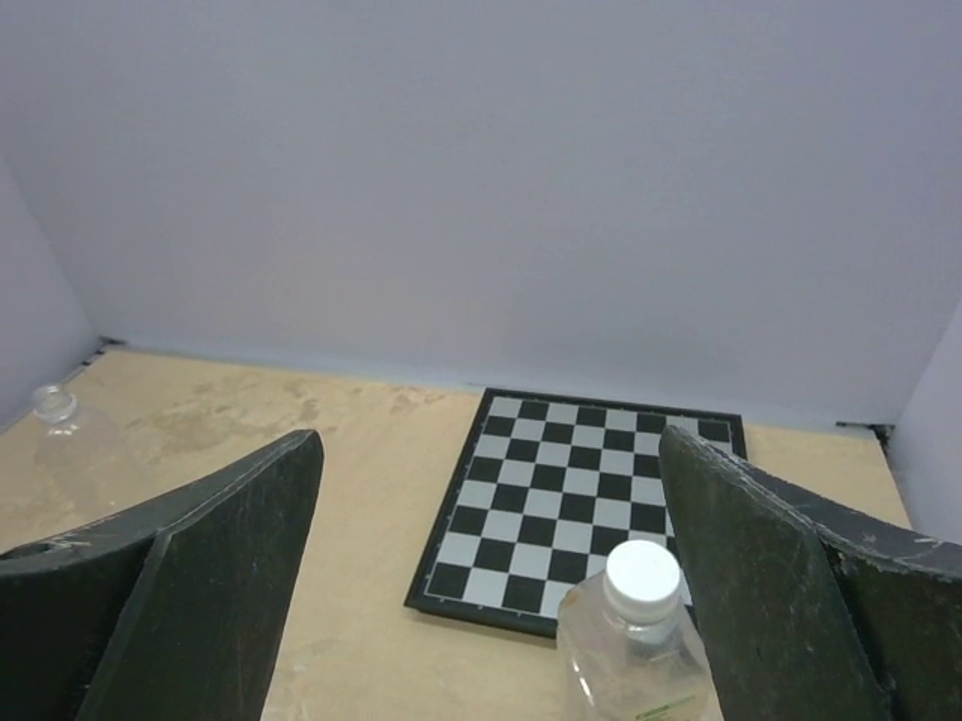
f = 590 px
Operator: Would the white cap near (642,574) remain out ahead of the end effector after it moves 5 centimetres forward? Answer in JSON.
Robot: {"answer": false}
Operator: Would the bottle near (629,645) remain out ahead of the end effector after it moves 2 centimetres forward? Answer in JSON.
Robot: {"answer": false}
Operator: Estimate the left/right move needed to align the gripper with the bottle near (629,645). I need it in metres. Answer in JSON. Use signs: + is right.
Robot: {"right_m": 0.075}
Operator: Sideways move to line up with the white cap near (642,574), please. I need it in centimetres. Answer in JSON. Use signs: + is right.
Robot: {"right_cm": 8.0}
